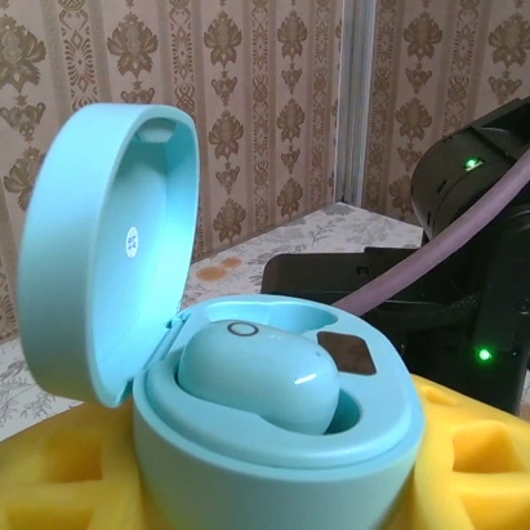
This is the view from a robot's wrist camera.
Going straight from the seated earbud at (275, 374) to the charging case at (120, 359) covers 0.025 m.
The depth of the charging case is 0.070 m.
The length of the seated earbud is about 0.019 m.
